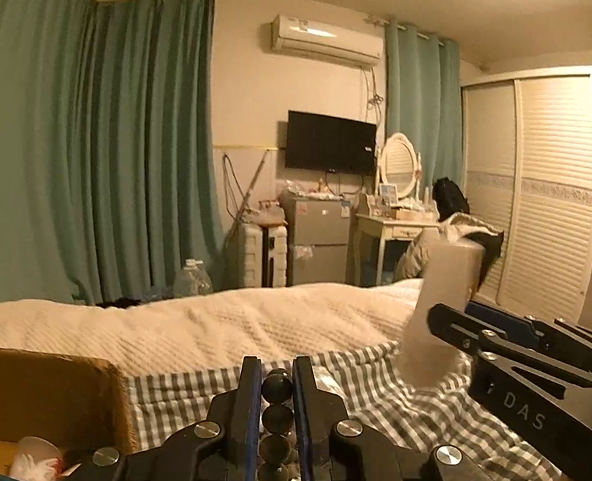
Tell me how far it is between the spot at (475, 115) and the spot at (301, 59).
Options: 1.00 meters | 1.62 meters
1.62 meters
Tell me the distance from the camera to the spot at (477, 217).
Options: 2.59 meters | 1.80 meters
2.59 meters
What's the range from the camera to the spot at (147, 54)?
Options: 3.19 meters | 1.16 meters | 1.92 meters | 0.70 meters
1.92 meters
